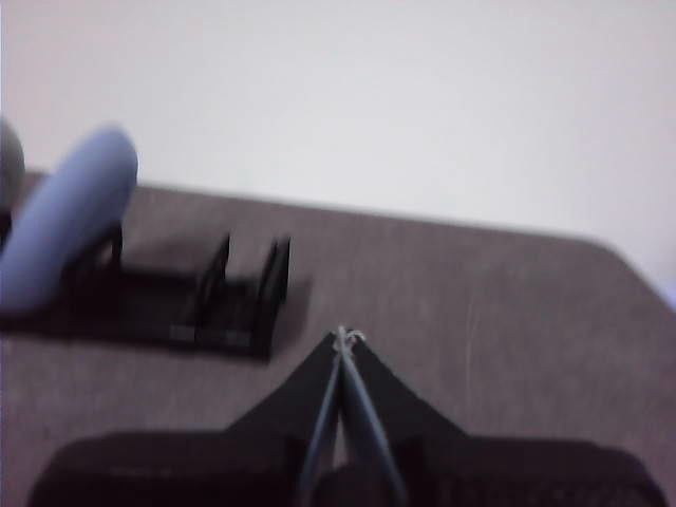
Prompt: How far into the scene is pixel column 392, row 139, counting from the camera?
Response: 760 millimeters

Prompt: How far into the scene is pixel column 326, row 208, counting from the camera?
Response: 801 millimeters

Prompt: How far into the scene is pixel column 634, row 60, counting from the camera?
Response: 682 millimeters

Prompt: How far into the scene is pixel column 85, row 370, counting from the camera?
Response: 408 millimeters

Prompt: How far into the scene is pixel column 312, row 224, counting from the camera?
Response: 735 millimeters

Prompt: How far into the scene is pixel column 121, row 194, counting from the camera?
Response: 470 millimeters

